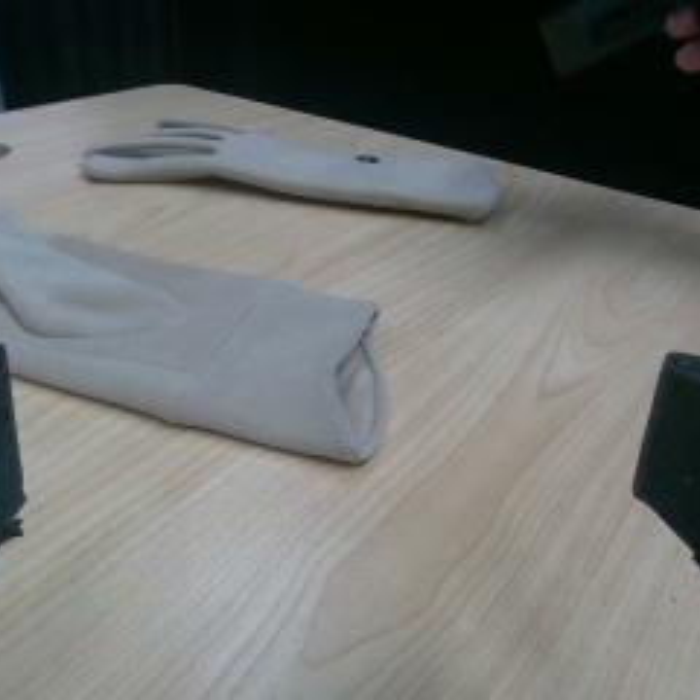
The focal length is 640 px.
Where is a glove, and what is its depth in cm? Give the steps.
Location: (433, 185)
Opposite edges: (96, 146), (499, 189)
Size in the image = √((499 - 96)² + (189 - 146)²) = 405 px
Physical size ≈ 24.5 cm
Distance from the camera = focal length · physical size / size in the image = 640 · 24.5 / 405 = 38.7 cm
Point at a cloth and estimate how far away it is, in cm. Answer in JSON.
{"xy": [234, 354], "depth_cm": 23.5}
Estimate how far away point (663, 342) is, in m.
0.25
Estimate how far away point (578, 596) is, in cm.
15.3
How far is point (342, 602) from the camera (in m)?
0.15
